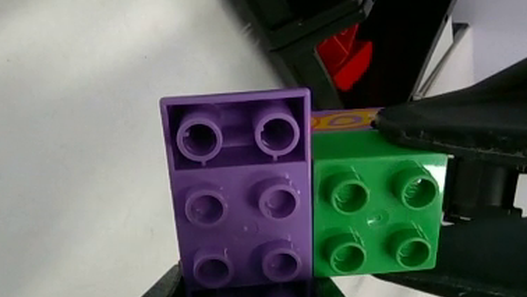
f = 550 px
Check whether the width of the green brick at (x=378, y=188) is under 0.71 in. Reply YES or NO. NO
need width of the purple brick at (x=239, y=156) about 1.2 in
